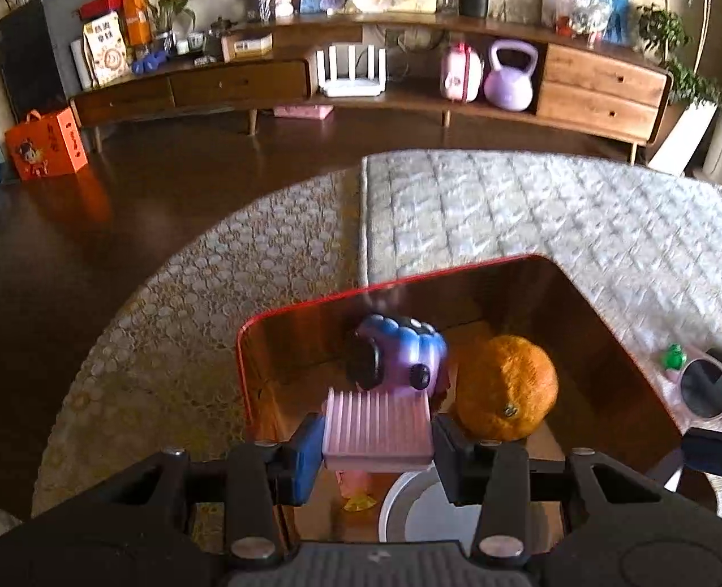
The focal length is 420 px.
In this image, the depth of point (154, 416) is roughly twenty-four centimetres.
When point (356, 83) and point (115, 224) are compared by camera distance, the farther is point (356, 83).
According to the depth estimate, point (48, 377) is eighty-seven centimetres from the camera.
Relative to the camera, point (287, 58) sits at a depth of one hundred thirty-seven centimetres.
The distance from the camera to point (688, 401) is twenty-one centimetres.
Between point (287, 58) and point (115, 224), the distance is eighty-five centimetres.
